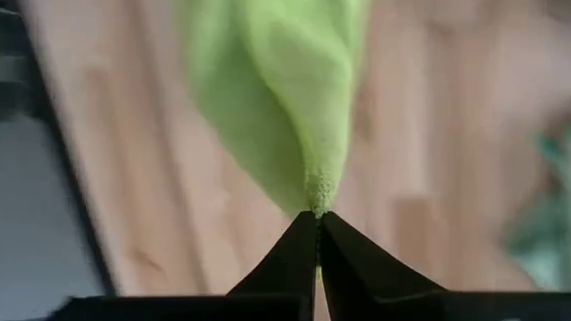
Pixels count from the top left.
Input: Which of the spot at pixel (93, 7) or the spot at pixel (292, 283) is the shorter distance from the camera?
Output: The spot at pixel (292, 283).
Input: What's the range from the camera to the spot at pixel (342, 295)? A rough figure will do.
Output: Approximately 8 centimeters.
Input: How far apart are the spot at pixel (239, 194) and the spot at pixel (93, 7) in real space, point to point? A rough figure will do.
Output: Approximately 20 centimeters.
